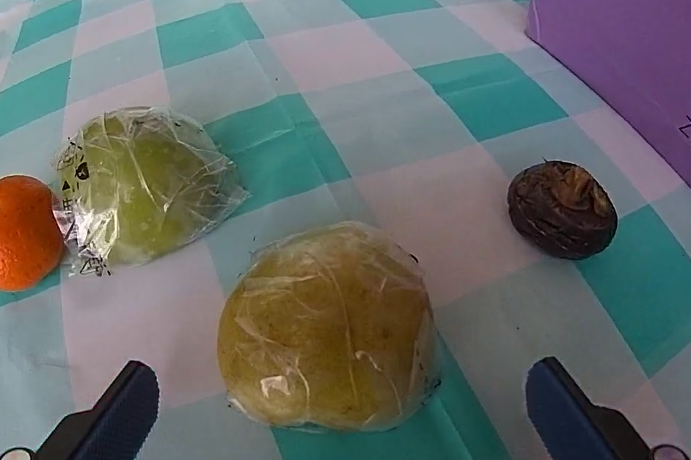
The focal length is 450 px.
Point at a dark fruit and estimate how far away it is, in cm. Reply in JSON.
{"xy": [562, 210], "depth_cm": 13.3}
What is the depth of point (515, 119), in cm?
18.8
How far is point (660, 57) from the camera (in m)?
0.151
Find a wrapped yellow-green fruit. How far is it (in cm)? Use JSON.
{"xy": [326, 326], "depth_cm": 10.3}
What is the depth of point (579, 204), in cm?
13.3
